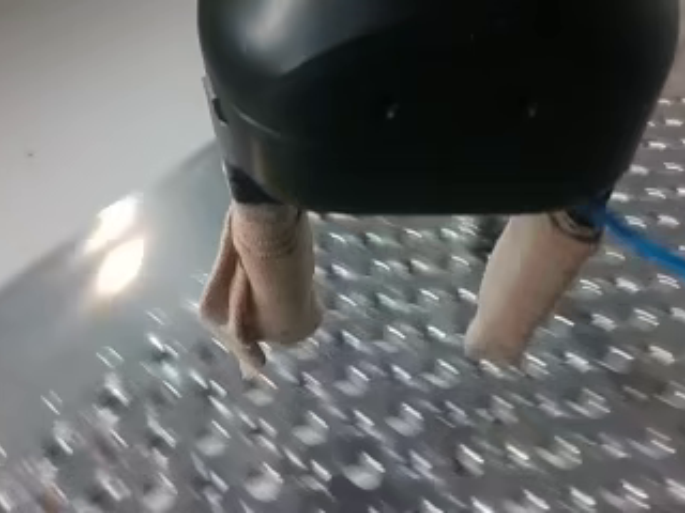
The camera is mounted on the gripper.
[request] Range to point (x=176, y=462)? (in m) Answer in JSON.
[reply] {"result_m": 0.183}
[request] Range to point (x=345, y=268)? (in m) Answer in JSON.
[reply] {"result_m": 0.231}
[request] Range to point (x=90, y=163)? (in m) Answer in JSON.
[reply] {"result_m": 0.265}
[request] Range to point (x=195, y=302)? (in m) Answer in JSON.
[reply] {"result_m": 0.220}
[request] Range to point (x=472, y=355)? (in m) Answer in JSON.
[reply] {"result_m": 0.206}
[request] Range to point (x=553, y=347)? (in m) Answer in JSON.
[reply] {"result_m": 0.209}
